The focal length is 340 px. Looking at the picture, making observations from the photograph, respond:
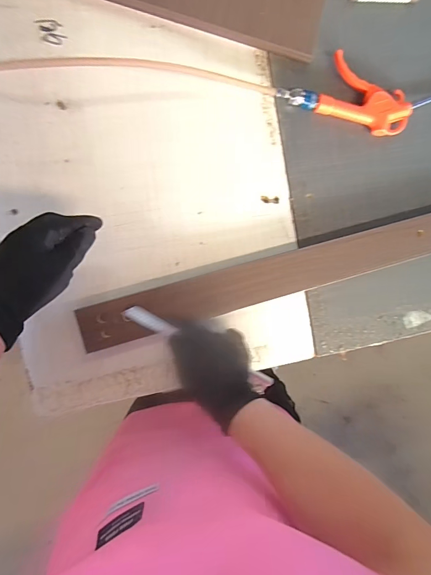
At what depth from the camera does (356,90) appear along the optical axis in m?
0.476

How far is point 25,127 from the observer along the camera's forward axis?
17.45 inches

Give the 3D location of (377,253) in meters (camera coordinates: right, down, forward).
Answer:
(0.234, -0.049, 0.487)

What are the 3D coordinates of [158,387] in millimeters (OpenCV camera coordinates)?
(-78, 138, 483)

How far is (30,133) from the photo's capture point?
0.445m

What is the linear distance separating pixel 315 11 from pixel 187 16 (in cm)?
17.7

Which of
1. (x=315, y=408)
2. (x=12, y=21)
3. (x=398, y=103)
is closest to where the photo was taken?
(x=12, y=21)

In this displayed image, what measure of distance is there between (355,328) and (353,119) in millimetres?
306

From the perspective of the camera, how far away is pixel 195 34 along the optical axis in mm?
453

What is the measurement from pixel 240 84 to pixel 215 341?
1.160ft

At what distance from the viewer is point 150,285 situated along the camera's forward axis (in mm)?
475

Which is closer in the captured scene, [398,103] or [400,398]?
[398,103]

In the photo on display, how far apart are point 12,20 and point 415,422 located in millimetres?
1540

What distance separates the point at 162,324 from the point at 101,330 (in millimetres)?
77

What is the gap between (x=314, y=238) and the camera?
49.2 cm

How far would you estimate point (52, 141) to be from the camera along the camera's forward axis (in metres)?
0.451

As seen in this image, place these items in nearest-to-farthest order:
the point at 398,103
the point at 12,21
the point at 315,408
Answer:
the point at 12,21 → the point at 398,103 → the point at 315,408

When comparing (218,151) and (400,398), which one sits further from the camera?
(400,398)

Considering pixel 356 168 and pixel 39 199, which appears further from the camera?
pixel 356 168

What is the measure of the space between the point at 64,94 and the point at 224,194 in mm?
244

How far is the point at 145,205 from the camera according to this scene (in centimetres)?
46.8

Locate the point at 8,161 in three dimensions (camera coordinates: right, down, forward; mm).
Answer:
(-265, -162, 445)

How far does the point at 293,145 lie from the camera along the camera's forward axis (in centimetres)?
48.4
